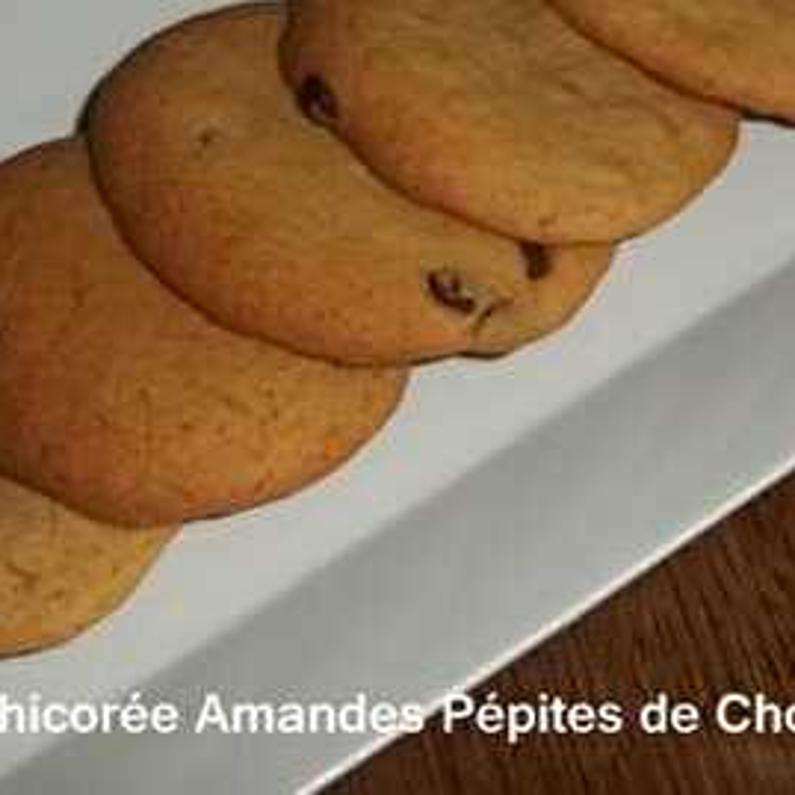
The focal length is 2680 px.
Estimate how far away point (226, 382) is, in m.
0.39
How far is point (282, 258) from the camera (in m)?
0.39
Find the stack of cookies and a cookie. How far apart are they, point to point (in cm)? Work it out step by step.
Stack of cookies: at (379, 181), depth ≈ 40.1 cm
Cookie: at (302, 211), depth ≈ 39.3 cm
Difference in the image plane ≈ 1.2 cm
Depth difference = 40.1 − 39.3 = 0.8 cm
Distance = √(difference in the image plane² + depth difference²) = √(1.2² + 0.8²) = 1.4 cm
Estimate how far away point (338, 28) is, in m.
0.41
